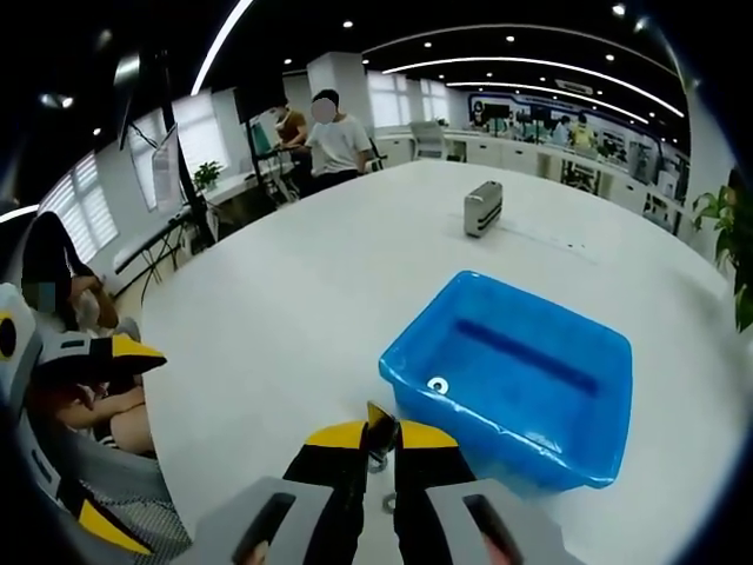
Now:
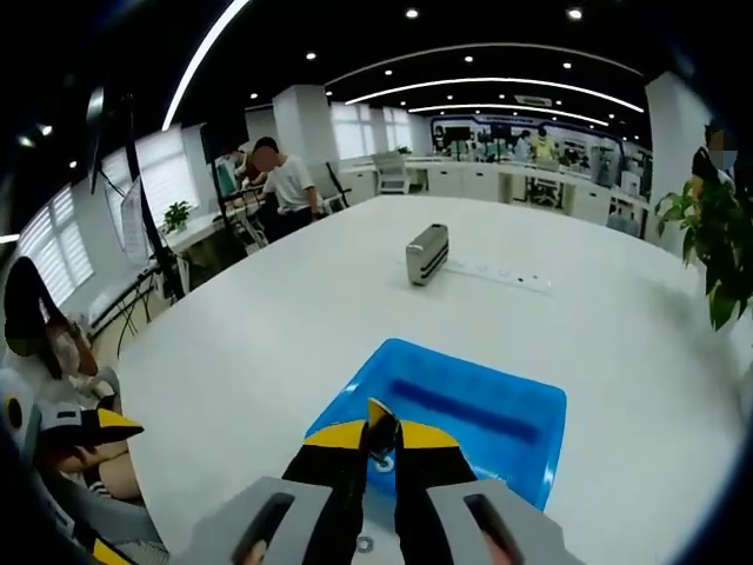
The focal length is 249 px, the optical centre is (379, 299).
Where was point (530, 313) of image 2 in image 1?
[581, 276]
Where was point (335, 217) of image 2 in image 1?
[380, 174]
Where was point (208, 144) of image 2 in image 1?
[242, 105]
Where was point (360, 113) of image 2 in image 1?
[397, 83]
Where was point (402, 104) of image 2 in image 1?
[441, 77]
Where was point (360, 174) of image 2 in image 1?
[397, 142]
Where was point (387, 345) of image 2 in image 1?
[461, 277]
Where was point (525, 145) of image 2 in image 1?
[564, 130]
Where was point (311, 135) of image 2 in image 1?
[347, 101]
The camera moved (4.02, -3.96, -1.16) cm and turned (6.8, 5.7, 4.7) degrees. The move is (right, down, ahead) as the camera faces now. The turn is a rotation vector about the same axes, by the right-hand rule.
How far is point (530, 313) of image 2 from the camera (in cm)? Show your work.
In image 1: (581, 276)
Lens distortion: too large to triangulate
Depth by eye: about 30.0 cm
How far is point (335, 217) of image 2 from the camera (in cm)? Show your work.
In image 1: (380, 174)
Lens distortion: too large to triangulate
Depth by eye: about 83.3 cm
